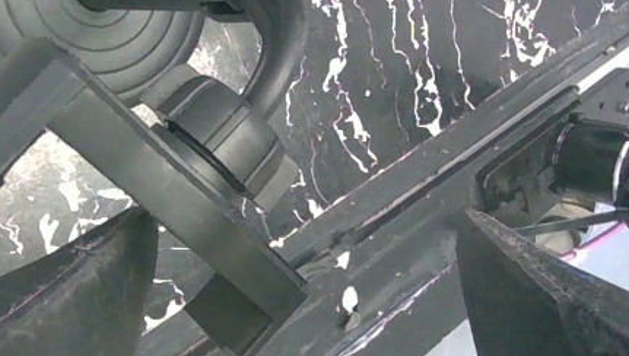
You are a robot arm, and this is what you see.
Input: Compute the depth of pixel (337, 253) in camera coordinates.
1. 41 cm 2. 19 cm
Output: 1
Input: What is the depth value of pixel (406, 50)?
1. 40 cm 2. 190 cm 3. 415 cm 4. 87 cm
Output: 1
Input: Range to pixel (44, 171)?
1. 29 cm 2. 15 cm
Output: 1
Input: What is the depth value of pixel (136, 269)?
1. 55 cm 2. 14 cm 3. 27 cm
Output: 2
